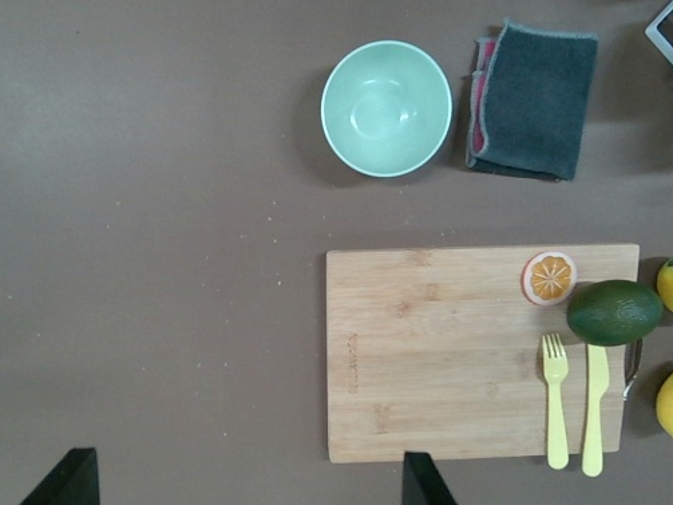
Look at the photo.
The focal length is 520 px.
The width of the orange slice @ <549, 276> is 5.6 centimetres.
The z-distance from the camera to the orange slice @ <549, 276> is 53.5 centimetres.
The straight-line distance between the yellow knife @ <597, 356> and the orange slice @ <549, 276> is 10.8 centimetres.
